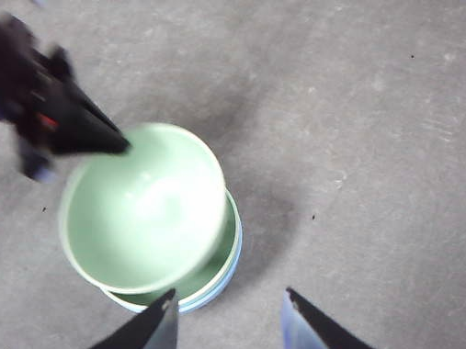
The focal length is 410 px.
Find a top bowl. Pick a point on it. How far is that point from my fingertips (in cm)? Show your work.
Where the fingertips would meet: pixel (231, 298), depth ≈ 13.4 cm
Top bowl: pixel (142, 215), depth ≈ 35.3 cm
Ahead = object depth − fingertip depth = 35.3 − 13.4 = 21.9 cm
Right of the fingertips ≈ -7.6 cm
Down from the fingertips ≈ -2.9 cm
Total distance = √(ahead² + right² + down²) = √(21.9² + (-7.6)² + (-2.9)²) = 23.4 cm
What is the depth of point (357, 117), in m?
0.46
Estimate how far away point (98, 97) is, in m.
0.54
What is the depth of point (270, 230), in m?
0.42
